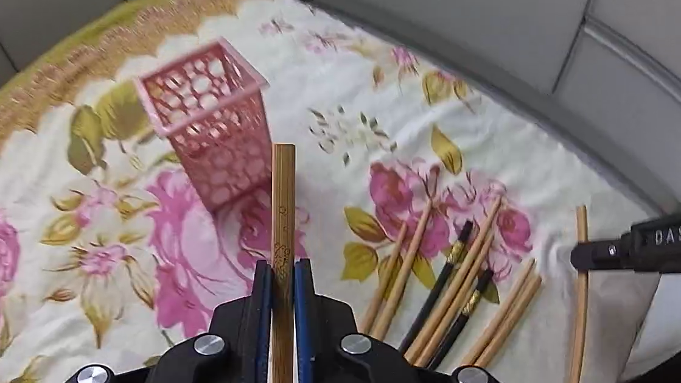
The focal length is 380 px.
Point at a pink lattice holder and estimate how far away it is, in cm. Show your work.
Location: (236, 157)
Opposite edges: (183, 55), (254, 185)
Size in the image = √((254 − 183)² + (185 − 55)²) = 148 px
Physical size ≈ 11.8 cm
Distance = focal length × physical size ÷ size in the image = 380 × 11.8 ÷ 148 = 30.3 cm
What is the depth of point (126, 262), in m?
0.28
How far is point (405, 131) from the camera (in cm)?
32.7
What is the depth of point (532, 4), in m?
0.54
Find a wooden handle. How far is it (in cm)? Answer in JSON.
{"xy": [283, 154], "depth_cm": 13.1}
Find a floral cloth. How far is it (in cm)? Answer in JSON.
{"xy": [77, 250], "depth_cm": 29.2}
